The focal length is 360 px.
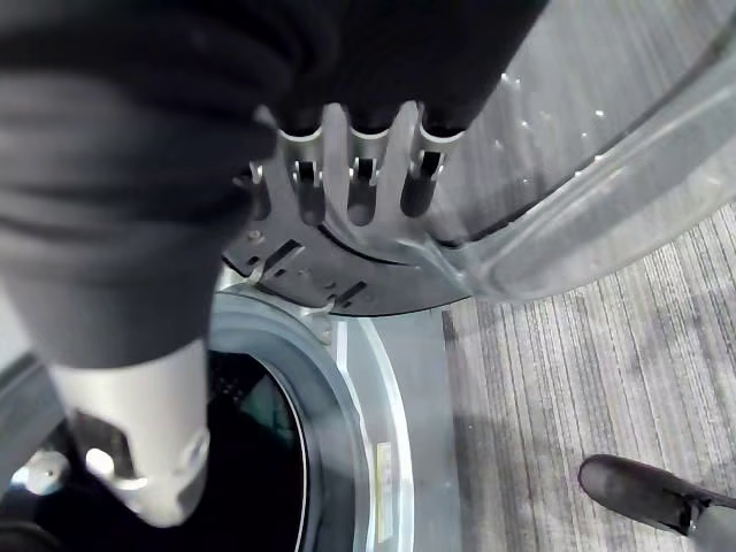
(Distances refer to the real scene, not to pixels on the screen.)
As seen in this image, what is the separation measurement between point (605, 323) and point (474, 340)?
0.194 m

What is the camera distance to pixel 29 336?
0.215ft

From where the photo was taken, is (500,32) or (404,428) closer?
(500,32)

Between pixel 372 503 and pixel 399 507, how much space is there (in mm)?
42

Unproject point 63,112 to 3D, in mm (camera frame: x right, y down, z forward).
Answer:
(-35, -22, 43)

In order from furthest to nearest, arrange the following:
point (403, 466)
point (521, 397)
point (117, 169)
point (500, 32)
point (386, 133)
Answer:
point (521, 397), point (403, 466), point (386, 133), point (500, 32), point (117, 169)

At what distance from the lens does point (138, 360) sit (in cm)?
6.8

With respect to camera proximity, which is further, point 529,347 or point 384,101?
point 529,347

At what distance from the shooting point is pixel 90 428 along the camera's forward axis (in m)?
0.081

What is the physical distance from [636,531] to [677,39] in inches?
22.51

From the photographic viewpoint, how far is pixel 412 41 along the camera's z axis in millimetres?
68

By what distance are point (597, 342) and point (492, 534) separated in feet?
1.155

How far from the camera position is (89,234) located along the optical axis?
50 mm

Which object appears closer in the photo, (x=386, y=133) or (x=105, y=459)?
(x=105, y=459)

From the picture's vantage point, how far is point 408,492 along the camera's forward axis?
42.6 centimetres

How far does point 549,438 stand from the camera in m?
0.555

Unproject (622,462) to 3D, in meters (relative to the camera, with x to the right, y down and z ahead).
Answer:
(0.330, 0.209, 0.454)

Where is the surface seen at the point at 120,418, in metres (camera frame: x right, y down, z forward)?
(-0.051, 0.026, 0.077)

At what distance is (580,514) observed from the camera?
0.524 meters

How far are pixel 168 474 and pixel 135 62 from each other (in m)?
0.090

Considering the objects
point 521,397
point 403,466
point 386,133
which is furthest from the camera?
point 521,397

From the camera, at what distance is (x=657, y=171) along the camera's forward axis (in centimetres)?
19.5

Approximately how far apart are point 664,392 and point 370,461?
0.406 m
